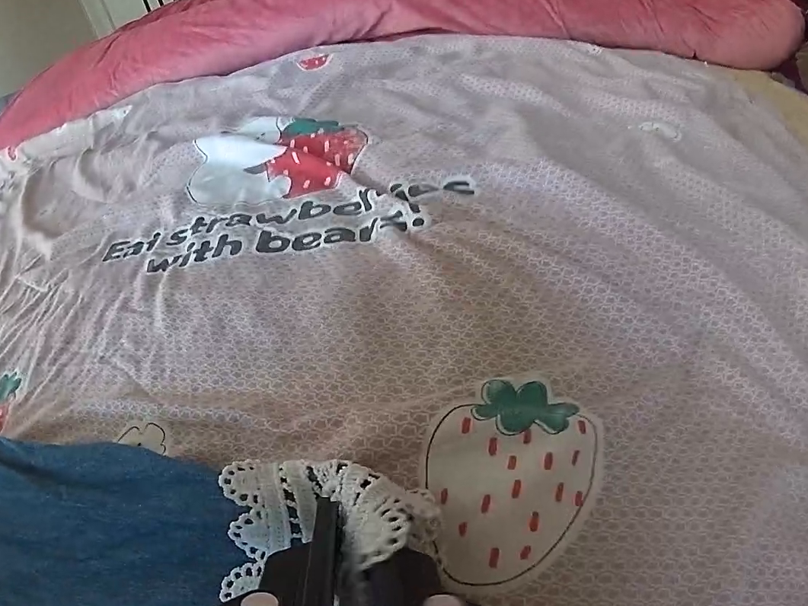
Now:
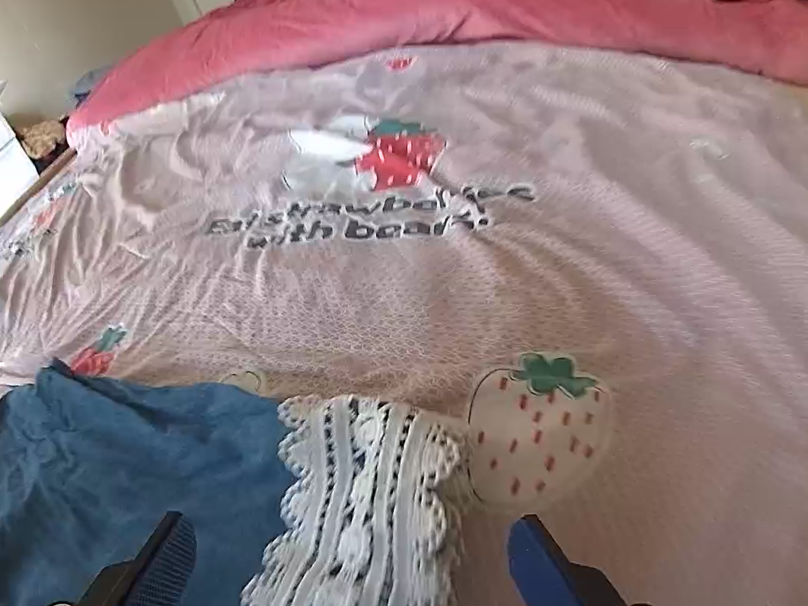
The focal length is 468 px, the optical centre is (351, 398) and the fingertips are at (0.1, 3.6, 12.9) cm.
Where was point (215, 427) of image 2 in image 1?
[117, 495]
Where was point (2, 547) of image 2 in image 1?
out of view
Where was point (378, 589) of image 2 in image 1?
out of view
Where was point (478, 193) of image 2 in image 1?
[409, 191]
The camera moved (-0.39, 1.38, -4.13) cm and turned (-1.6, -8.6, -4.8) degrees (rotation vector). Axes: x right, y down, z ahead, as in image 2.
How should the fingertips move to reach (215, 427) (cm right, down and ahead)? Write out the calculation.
In image 1: (117, 495)
Lens distortion: too large to triangulate
Depth by eye: about 20.2 cm
Right of the camera = (x - centre x) * depth / focal length = (215 - 351) * 20.2 / 468 = -5.9 cm
Down from the camera = (y - centre y) * depth / focal length = (427 - 398) * 20.2 / 468 = 1.3 cm
From the fingertips = (right, down, depth) - fingertips = (-5.9, 1.3, 20.2) - (0.1, 3.6, 12.9) = (-6.0, -2.3, 7.3) cm
If I closed now, would that point be between the fingertips? no
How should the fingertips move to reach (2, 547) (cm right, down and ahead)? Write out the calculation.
In image 1: out of view, so can't triangulate
Depth by eye: about 20.6 cm
Right of the camera: about -20.3 cm
Down from the camera: about 8.7 cm
From the fingertips = (right, down, depth) - fingertips = (-20.3, 8.7, 20.6) - (0.1, 3.6, 12.9) = (-20.4, 5.1, 7.7) cm
If I closed now, would that point be between the fingertips? no
